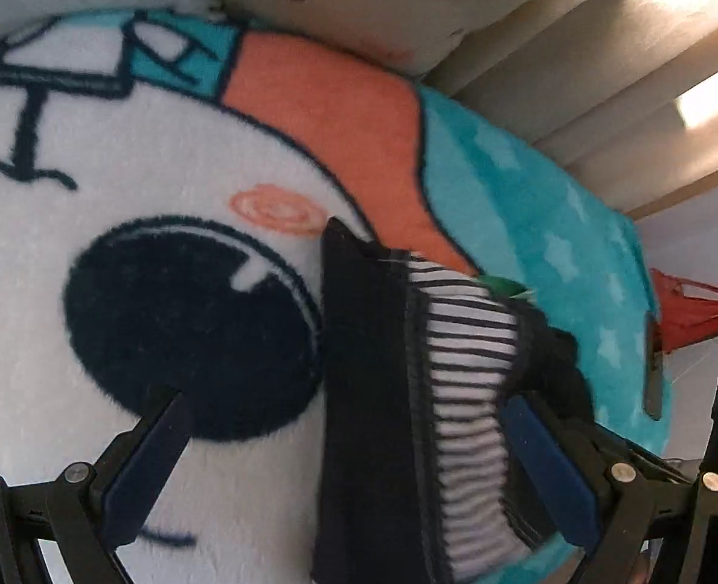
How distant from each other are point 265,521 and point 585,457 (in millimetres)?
116

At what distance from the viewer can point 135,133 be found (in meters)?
0.135

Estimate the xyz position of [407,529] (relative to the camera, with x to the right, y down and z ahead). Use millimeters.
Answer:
(17, 81, 107)

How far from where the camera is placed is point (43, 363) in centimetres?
9.7

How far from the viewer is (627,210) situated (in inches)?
19.57

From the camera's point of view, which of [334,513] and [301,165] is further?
[301,165]

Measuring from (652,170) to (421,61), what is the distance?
418mm

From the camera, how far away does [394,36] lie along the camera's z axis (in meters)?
0.194

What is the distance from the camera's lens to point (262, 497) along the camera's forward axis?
0.126 m

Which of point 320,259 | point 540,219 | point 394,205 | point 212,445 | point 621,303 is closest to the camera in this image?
point 212,445

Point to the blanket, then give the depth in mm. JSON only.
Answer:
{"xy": [52, 421], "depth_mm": 93}

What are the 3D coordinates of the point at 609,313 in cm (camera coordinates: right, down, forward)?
(28.2, 2.6, 34.9)

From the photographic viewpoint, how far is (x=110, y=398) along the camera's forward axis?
108 millimetres

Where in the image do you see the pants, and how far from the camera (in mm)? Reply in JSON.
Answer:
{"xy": [414, 421], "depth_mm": 114}

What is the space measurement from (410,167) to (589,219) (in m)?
0.296

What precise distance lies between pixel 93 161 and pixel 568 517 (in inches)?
8.06

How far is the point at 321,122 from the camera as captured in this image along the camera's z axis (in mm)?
191

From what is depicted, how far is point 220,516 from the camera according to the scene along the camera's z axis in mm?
115

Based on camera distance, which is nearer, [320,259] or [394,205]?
[320,259]
